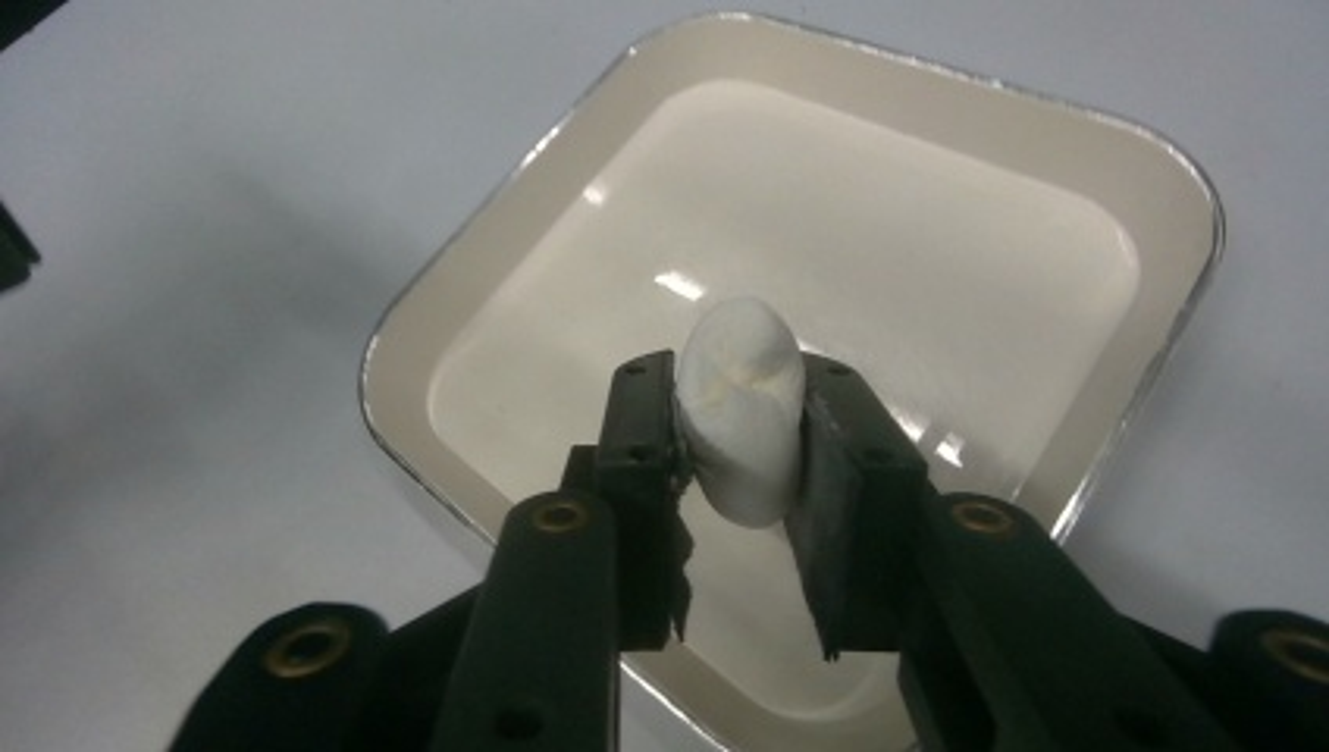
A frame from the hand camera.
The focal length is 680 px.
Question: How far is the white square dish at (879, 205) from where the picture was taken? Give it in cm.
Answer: 17.1

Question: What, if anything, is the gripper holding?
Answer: The gripper is holding a soft-looking, white, rounded object.

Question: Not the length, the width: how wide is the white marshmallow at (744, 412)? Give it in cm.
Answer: 1.6

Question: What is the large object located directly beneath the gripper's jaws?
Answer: It is a shallow, off-white dish with rounded corners and a shiny rim.

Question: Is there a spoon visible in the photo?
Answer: No, there is not.

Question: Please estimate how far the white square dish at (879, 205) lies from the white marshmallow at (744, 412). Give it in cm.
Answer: 10.6

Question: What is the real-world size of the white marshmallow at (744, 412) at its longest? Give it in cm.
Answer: 3.1

